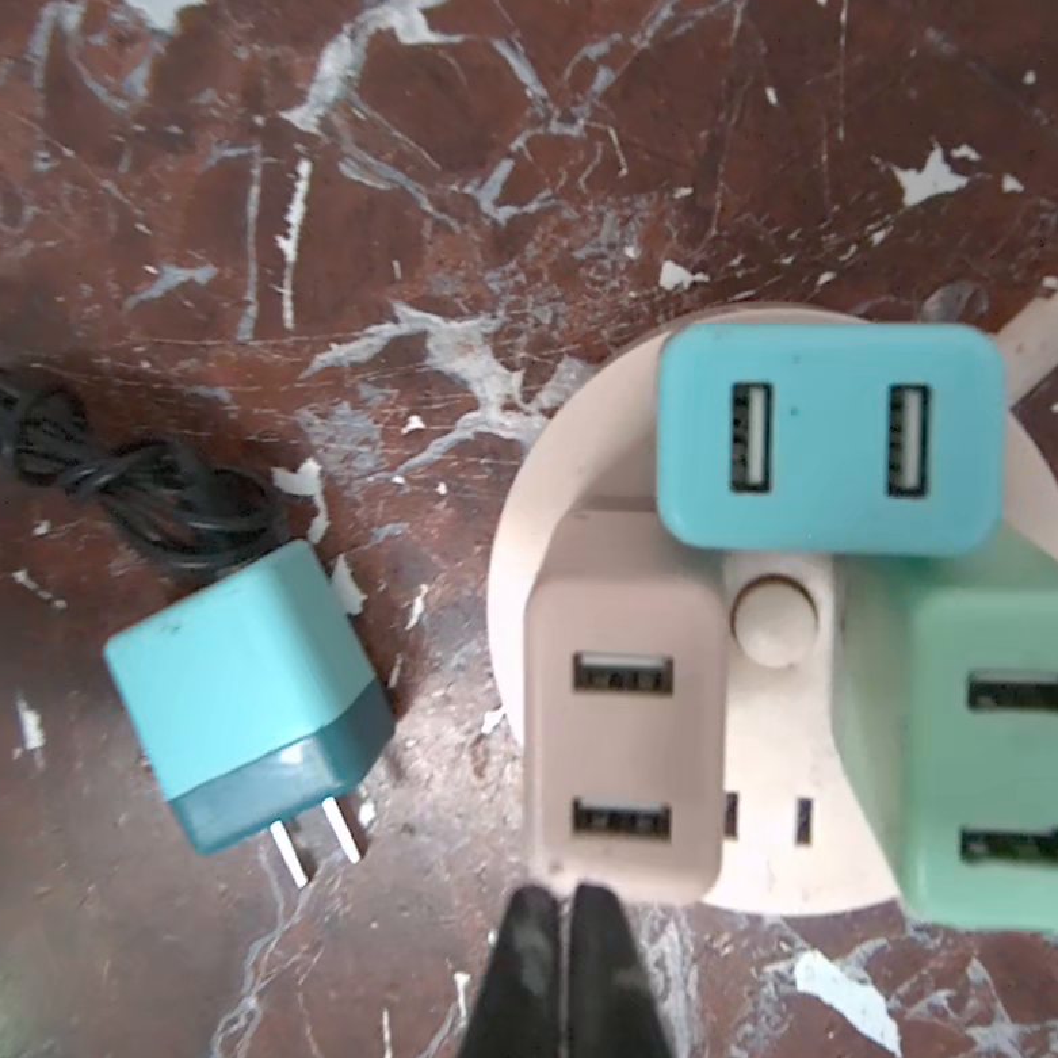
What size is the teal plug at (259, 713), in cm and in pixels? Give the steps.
Physical size ~ 4.4 cm
Opposite edges: (198, 592), (308, 809)
Size in the image = sqrt((308 - 198)**2 + (809 - 592)**2) = 243 px
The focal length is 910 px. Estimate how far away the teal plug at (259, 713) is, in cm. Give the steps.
Distance = focal length * physical size / size in the image = 910 * 4.4 / 243 = 16.5 cm
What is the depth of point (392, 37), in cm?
18.4
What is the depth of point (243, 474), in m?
0.194
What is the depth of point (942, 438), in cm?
10.7
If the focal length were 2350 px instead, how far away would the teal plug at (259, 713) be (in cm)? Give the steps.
Distance = focal length * physical size / size in the image = 2350 * 4.4 / 243 = 42.6 cm
